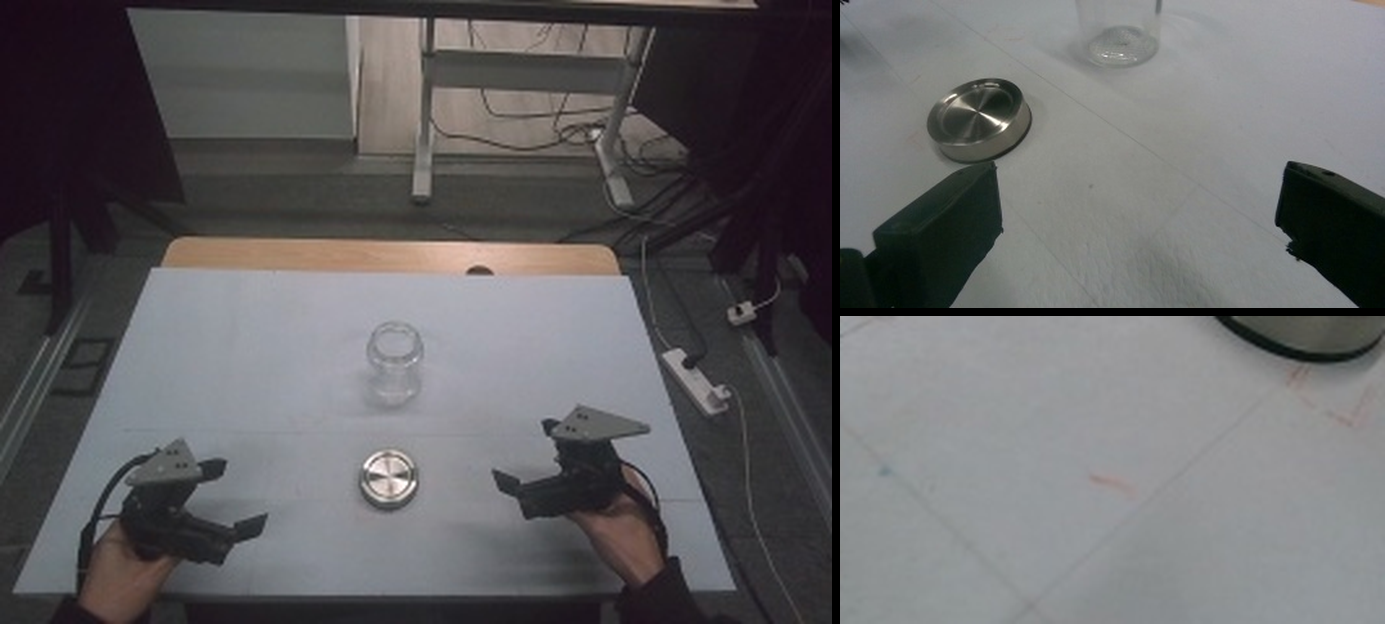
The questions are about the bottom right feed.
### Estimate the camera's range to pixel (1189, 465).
~18.9 cm

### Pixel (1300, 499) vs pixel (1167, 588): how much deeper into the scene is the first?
~2.6 cm

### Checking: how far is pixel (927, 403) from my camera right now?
~18.1 cm

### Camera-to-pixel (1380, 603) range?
~17.7 cm

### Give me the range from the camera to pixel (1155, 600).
~16.2 cm

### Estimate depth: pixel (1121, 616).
~15.8 cm

